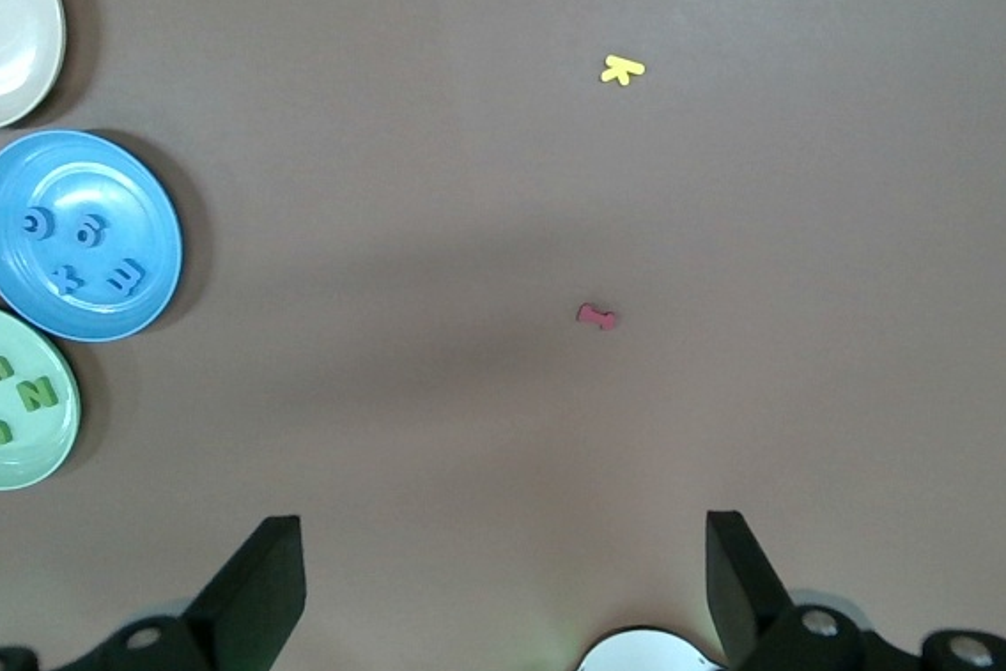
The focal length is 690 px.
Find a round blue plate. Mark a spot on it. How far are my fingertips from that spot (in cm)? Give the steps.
Where the fingertips would meet: at (504, 525), depth: about 16.4 cm
Round blue plate: at (78, 232), depth: about 64.2 cm
Forward = object depth - fingertip depth = 64.2 - 16.4 = 47.8 cm
Right of the fingertips: about -43.4 cm
Down from the fingertips: about -10.0 cm
Straight-line distance = sqrt(forward^2 + right^2 + down^2) = sqrt(47.8^2 + (-43.4)^2 + (-10.0)^2) = 65.3 cm
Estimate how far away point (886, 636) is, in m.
0.697
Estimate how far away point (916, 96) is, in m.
0.576
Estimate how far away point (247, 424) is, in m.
0.685
